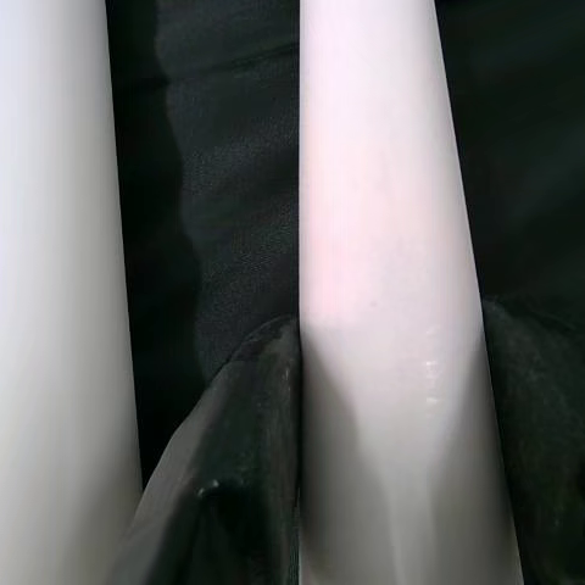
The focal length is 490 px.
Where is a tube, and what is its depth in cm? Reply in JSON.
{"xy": [404, 492], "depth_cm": 7.1}
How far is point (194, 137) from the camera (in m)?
0.120
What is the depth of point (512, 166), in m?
0.115
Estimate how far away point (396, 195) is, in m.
0.087
